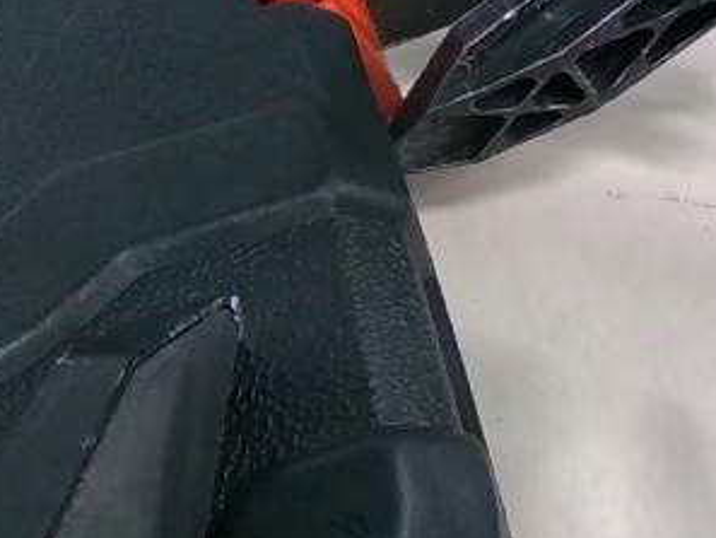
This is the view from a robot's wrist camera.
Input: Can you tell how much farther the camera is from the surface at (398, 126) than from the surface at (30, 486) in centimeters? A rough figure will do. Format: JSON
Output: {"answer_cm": 10}
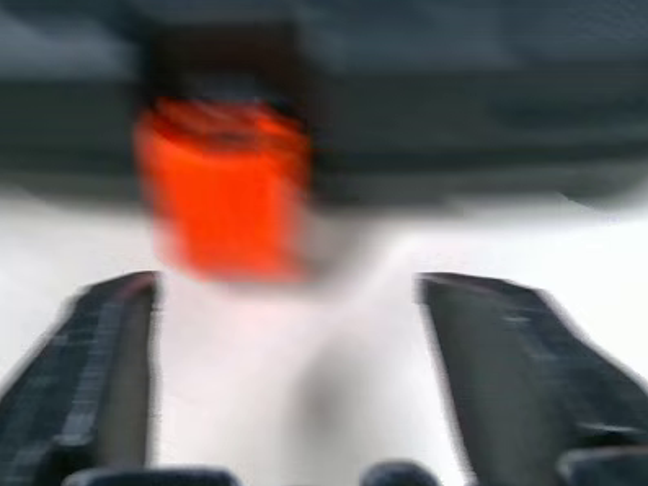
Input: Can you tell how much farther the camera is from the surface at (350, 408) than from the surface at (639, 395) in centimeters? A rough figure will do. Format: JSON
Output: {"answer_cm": 8}
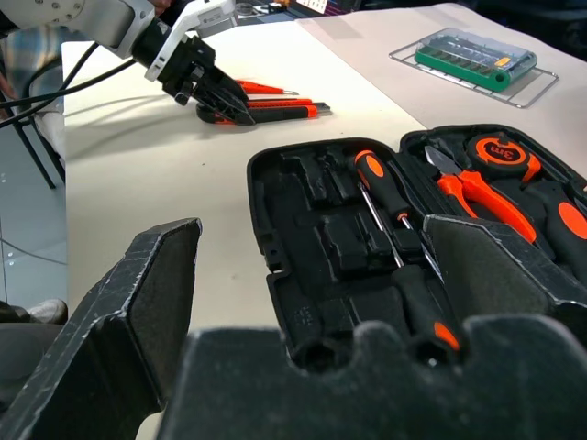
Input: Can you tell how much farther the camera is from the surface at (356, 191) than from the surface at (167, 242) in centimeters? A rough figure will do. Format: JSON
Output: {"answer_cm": 24}
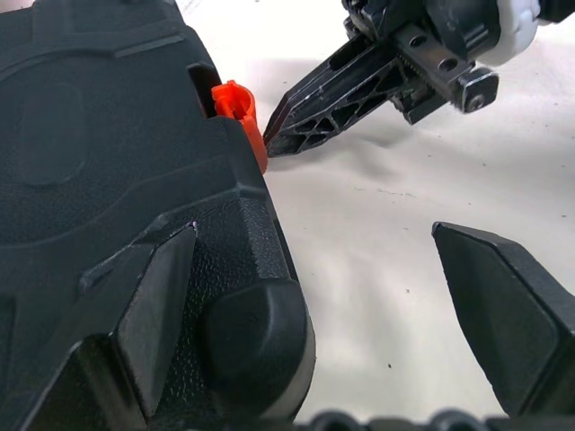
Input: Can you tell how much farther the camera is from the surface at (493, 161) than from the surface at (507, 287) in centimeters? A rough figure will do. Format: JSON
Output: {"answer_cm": 13}
